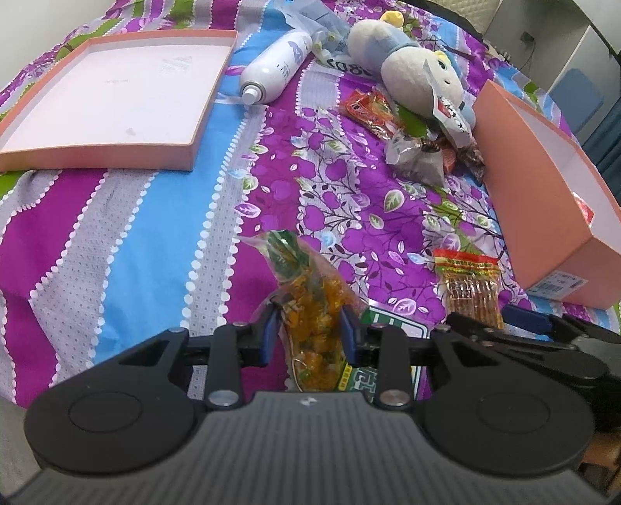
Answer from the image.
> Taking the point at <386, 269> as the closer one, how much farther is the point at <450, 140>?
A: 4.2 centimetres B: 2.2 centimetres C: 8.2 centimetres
C
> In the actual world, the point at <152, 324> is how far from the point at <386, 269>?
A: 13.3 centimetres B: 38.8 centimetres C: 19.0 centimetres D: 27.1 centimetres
C
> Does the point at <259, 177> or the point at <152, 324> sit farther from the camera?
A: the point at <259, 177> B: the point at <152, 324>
A
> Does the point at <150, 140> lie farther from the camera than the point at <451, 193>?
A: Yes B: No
B
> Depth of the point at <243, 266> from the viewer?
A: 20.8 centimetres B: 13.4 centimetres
A
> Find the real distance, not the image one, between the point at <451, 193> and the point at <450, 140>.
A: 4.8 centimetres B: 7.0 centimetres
B
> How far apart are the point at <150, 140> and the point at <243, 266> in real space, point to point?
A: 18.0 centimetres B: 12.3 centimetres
A
